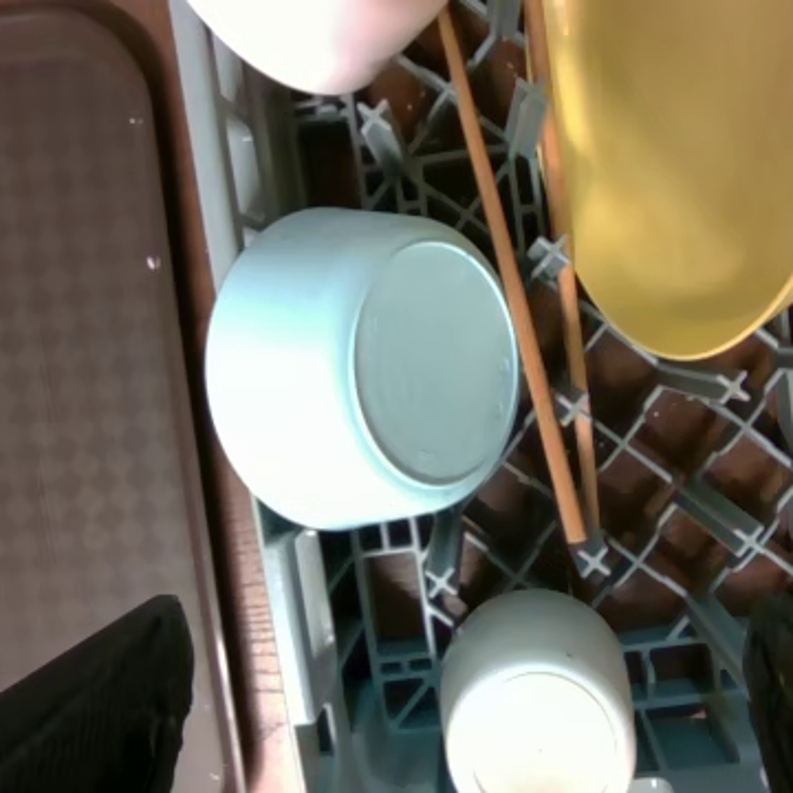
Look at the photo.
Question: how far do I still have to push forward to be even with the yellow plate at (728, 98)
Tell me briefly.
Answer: Looks like 15.2 cm.

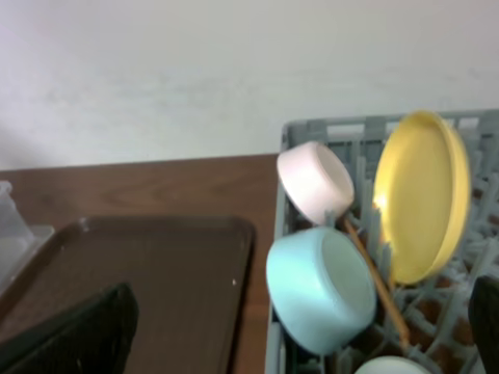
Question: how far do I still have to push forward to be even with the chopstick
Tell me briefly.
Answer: Looks like 16.6 cm.

